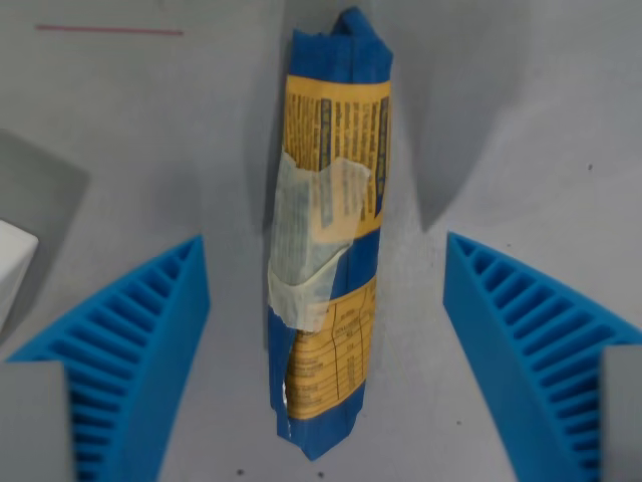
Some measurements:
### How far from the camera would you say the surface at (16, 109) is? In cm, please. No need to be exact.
The camera is 20 centimeters from the surface at (16, 109).

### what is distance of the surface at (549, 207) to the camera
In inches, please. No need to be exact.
It's 9 inches away.

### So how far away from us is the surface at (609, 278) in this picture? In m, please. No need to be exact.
0.23 meters from the camera.

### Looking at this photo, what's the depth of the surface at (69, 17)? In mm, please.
Roughly 187 millimeters.

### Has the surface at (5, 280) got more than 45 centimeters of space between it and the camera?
no

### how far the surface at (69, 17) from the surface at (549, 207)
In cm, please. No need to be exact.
Best guess: 17 centimeters.

